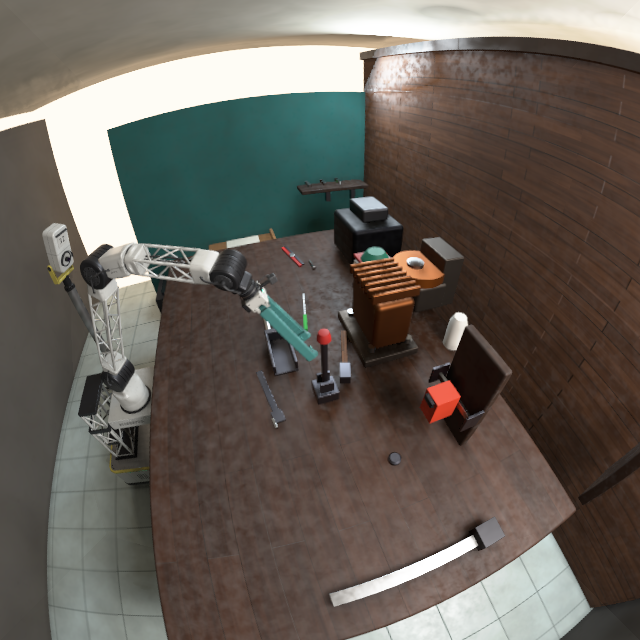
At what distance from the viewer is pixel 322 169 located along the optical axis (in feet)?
9.862

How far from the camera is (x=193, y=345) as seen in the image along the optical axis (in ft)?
5.417

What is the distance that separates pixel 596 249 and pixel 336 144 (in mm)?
2601

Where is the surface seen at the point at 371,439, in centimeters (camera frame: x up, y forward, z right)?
(-48.7, 121.8, 21.0)

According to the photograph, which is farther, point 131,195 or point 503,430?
point 131,195

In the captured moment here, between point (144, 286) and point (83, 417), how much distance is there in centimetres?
257.8

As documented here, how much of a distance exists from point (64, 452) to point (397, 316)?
2.699 m

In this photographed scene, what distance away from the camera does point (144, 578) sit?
124.2 cm

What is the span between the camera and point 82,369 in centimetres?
250.5

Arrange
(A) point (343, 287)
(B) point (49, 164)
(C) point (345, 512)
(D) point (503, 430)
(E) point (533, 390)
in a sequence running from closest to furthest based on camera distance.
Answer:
(C) point (345, 512)
(D) point (503, 430)
(E) point (533, 390)
(A) point (343, 287)
(B) point (49, 164)

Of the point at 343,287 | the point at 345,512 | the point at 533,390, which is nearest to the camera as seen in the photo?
the point at 345,512

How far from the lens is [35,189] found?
197.1cm

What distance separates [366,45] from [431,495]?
3782mm

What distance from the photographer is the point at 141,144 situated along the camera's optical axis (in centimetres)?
228.3

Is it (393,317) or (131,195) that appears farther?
(131,195)

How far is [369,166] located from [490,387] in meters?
2.736

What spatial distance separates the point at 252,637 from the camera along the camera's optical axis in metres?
0.633

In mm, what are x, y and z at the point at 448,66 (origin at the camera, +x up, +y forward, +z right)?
(1616, 1446, 819)

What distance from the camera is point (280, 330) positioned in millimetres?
983

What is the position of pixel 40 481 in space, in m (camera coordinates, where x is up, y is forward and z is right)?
(-1.200, 1.477, -2.077)

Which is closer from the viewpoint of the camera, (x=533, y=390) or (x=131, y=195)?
(x=533, y=390)

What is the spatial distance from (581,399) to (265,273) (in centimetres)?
209.1

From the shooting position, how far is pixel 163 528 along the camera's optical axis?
2.994 ft
